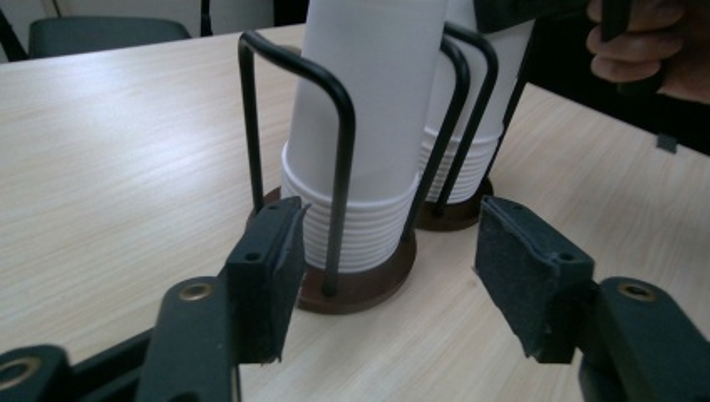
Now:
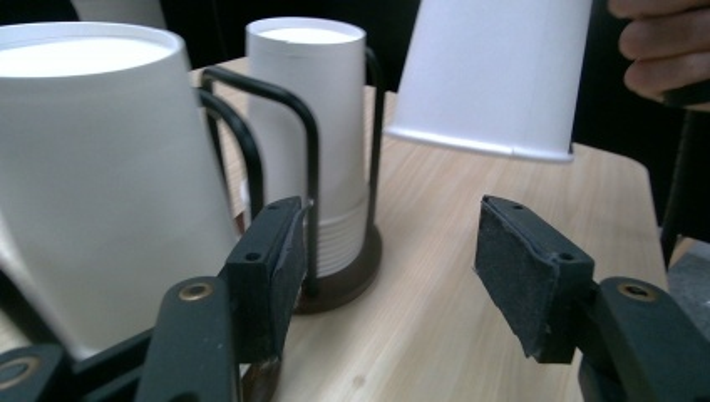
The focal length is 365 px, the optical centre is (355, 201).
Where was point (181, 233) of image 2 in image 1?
[405, 131]
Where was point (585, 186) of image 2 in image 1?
[681, 190]
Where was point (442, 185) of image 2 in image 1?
[540, 163]
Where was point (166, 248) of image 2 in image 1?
[396, 138]
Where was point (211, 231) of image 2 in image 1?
[414, 137]
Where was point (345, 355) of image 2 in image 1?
[457, 271]
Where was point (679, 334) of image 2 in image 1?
on the gripper
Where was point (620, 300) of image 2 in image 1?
on the gripper
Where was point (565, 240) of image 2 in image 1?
on the gripper
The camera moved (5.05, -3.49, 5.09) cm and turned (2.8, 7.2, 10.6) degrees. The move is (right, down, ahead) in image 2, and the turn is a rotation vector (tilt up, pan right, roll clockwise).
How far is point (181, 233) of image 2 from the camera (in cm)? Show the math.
Match in image 1: (405, 131)
Lens distortion: small
Without the rotation = (405, 131) rotated by (-2.8, -7.2, -10.6) degrees = (347, 146)
Parallax in x = 347 - 181 = 166 px
Pixels from centre = 347 - 355 = -8 px
Depth = (focal length * move right - pixels from centre * move ahead) / parallax = (365 * 5.05 - (-8) * 5.09) / 166 = (1843.25 - (-40.72)) / 166 = 1883.97 / 166 = 11.3 cm
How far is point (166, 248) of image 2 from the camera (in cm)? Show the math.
Match in image 1: (396, 138)
Lens distortion: small
Without the rotation = (396, 138) rotated by (-2.8, -7.2, -10.6) degrees = (340, 154)
Parallax in x = 340 - 166 = 174 px
Pixels from centre = 340 - 355 = -15 px
Depth = (focal length * move right - pixels from centre * move ahead) / parallax = (365 * 5.05 - (-15) * 5.09) / 174 = (1843.25 - (-76.35)) / 174 = 1919.6 / 174 = 11.0 cm
